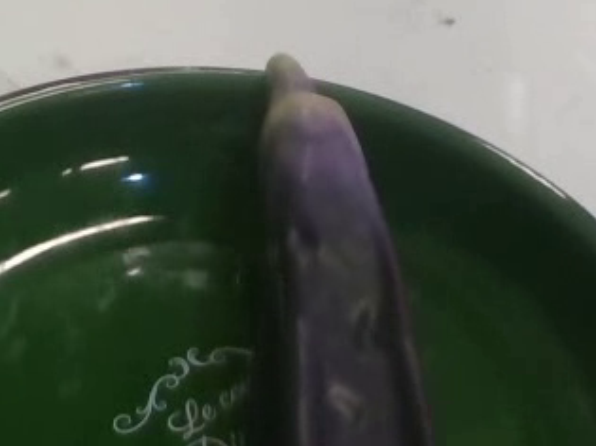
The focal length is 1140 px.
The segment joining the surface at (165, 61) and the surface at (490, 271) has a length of 5 inches.
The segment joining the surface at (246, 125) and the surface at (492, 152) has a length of 3 inches.
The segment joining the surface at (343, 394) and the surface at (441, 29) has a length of 8 inches.
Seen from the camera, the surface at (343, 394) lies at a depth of 10 inches.
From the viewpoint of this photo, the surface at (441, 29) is 17 inches away.
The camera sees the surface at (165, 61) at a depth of 15 inches.
